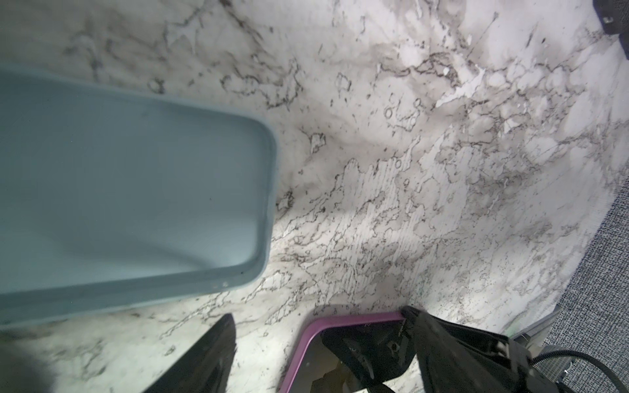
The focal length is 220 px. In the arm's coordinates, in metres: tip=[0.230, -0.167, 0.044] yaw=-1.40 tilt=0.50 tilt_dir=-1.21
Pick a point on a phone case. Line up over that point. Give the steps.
Phone case: pixel (324, 364)
Where the gripper would land: (288, 272)
Gap right in the image ≈ 0.018 m
Gap up in the image ≈ -0.075 m
Image right, in the arm's axes = (cos(yaw), sin(yaw)) = (cos(-1.40), sin(-1.40)) = (0.170, -0.985)
Image up, in the arm's axes = (-sin(yaw), cos(yaw)) = (0.985, 0.170)
Move = gap right × image right + gap up × image up = 0.018 × (0.170, -0.985) + (-0.075) × (0.985, 0.170) = (-0.071, -0.030) m
New position = tip + move = (0.230, -0.167) + (-0.071, -0.030) = (0.159, -0.197) m
Length of the move = √((-0.071)² + (-0.030)²) = 0.077 m
Lined up before moving (within 0.02 m)? 0.077 ≥ 0.02, so no
